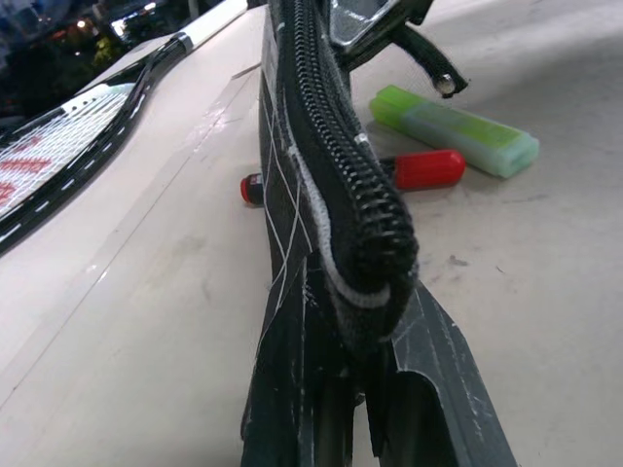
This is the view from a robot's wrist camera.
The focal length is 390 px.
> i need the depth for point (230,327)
174 mm
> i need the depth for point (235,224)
229 mm
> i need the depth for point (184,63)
538 mm
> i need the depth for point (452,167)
183 mm
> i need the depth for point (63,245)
284 mm
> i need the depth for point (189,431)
144 mm
